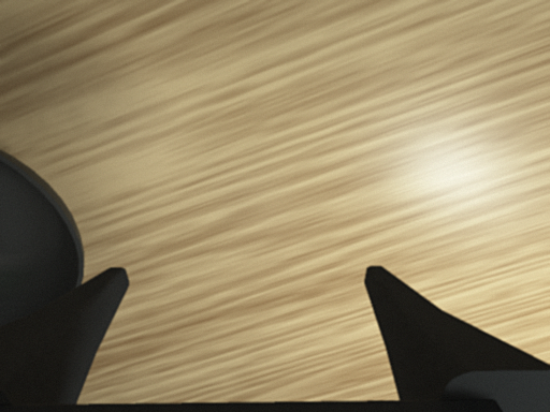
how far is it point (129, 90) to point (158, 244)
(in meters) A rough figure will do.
0.11 metres
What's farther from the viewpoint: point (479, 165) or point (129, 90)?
Point (479, 165)
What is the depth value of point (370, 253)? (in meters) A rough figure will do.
0.25 metres
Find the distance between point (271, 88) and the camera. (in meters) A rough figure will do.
0.19 metres
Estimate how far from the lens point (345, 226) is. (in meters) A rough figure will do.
0.24 metres
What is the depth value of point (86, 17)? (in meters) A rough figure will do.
0.16 metres
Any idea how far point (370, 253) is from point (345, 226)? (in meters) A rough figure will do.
0.04 metres
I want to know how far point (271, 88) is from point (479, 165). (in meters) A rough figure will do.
0.16 metres
